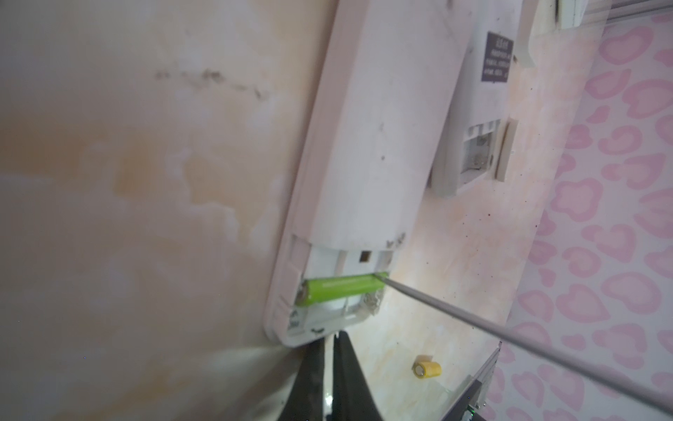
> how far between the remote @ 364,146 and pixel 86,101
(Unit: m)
distance from the remote @ 364,146 to pixel 86,101 is roughly 0.056 m
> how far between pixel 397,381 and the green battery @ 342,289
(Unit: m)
distance from pixel 397,381 to the green battery @ 342,289 is roughly 0.137 m
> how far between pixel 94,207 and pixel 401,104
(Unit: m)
distance from pixel 94,207 to pixel 401,104 is roughly 0.075 m
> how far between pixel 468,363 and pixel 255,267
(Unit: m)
distance from pixel 468,363 to pixel 255,267 is roughly 0.399 m
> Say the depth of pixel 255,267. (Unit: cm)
In this image, the depth of pixel 255,267 is roughly 7.0 cm.
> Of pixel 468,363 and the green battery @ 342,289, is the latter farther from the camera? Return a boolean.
false
